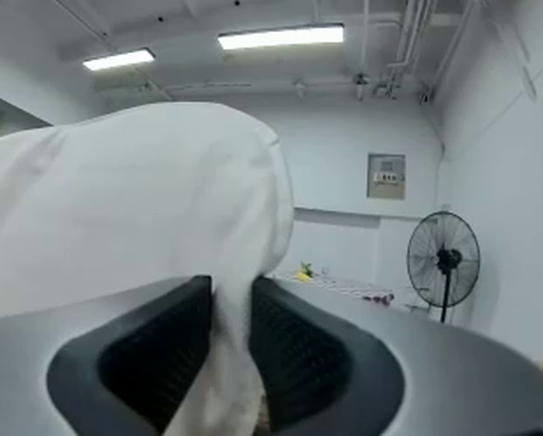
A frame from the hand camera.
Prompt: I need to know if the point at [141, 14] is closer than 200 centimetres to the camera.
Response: no

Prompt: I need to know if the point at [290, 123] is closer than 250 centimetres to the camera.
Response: no

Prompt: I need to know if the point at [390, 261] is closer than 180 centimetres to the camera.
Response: no

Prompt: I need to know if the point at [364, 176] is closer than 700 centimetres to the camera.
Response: yes

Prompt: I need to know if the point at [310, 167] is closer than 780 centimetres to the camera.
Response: yes

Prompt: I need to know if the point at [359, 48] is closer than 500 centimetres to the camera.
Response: yes

